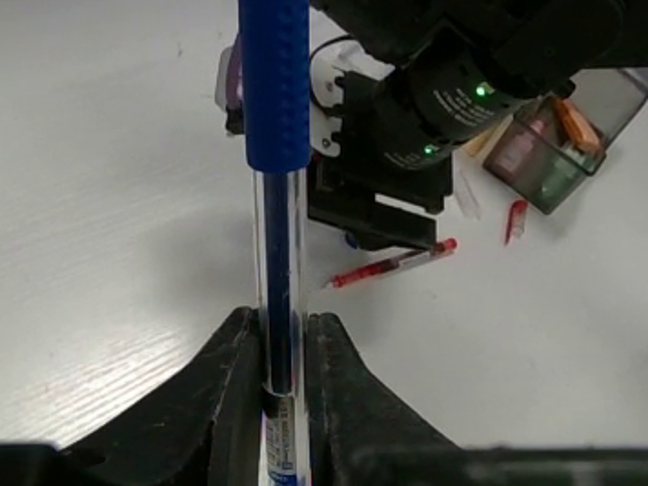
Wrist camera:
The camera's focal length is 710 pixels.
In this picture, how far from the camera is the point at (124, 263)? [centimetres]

46.2 cm.

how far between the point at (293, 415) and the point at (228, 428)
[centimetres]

Best guess: 4.6 cm.

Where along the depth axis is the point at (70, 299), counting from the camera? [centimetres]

About 43.7 cm.

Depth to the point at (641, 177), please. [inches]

Depth: 27.0 in.

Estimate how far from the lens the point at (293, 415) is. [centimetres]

About 13.6 cm.

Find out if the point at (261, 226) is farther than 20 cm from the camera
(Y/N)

N

